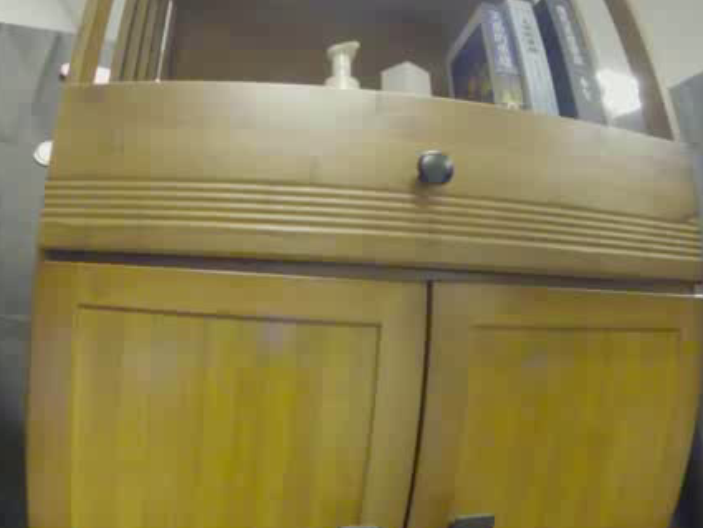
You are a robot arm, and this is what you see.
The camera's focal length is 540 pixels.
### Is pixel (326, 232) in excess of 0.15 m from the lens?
yes

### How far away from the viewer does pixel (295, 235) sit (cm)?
28.5 cm

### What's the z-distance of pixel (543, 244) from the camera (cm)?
32.0 cm

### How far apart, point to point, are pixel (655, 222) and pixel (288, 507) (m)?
0.333 m

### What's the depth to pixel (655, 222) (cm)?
35.0 cm

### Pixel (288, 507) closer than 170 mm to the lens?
no

